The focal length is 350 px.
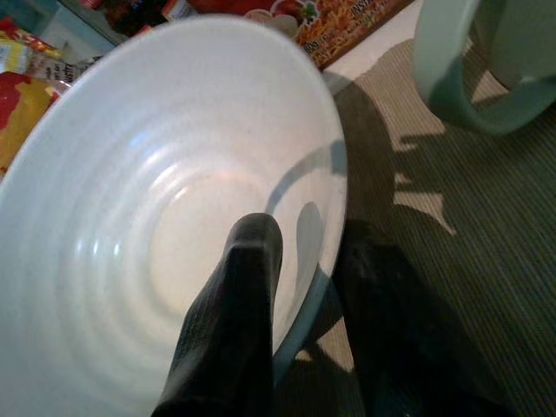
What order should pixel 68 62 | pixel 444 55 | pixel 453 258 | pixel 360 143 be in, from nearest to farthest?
pixel 444 55, pixel 453 258, pixel 360 143, pixel 68 62

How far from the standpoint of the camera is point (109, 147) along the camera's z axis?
17.5cm

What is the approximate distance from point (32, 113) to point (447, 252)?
0.254 metres

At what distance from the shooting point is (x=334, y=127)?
0.097 metres

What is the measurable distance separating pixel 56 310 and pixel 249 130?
0.116 meters

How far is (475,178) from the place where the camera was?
0.111m

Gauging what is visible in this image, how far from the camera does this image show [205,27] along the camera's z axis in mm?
140

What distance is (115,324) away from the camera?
15.7cm

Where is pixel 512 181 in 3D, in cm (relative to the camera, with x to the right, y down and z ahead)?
(6.9, -0.7, 10.4)

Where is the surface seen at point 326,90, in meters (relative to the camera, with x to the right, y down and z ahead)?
(0.014, -0.033, 0.102)

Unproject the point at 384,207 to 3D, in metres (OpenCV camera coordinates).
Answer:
(0.038, 0.001, 0.125)

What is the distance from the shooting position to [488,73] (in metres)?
0.122

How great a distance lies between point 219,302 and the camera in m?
0.066

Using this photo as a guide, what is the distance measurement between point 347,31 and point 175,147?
10.1 cm

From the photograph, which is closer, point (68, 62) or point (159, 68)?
point (159, 68)

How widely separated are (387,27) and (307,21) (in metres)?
0.037

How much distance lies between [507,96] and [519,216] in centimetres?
3.6

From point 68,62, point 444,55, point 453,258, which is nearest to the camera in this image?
point 444,55

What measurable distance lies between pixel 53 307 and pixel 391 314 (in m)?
0.153

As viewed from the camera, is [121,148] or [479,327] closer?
[479,327]

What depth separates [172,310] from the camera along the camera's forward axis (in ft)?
0.500

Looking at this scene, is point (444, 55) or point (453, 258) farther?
point (453, 258)

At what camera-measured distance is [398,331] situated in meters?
0.060
